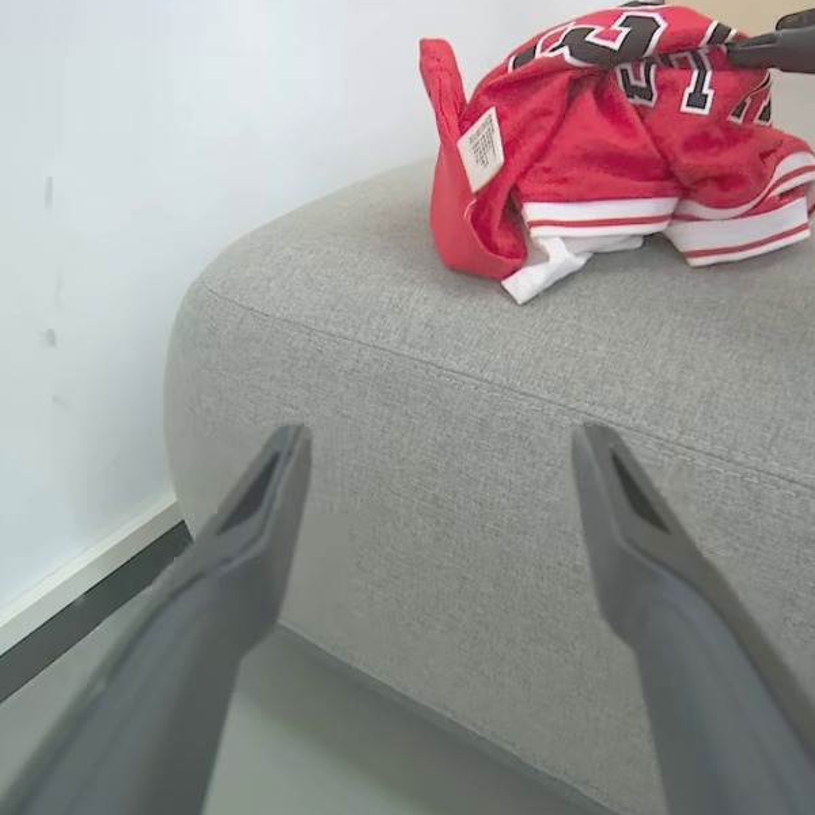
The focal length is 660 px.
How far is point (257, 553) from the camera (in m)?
0.081
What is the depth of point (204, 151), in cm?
51.3
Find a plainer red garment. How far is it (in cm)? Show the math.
Location: (613, 144)
Opposite edges: (434, 177), (770, 120)
Size in the image = √((770 − 434)² + (177 − 120)²) = 341 px
True size ≈ 16.3 cm
Depth = focal length × true size ÷ size in the image = 660 × 16.3 ÷ 341 = 31.5 cm
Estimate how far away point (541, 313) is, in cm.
31.0
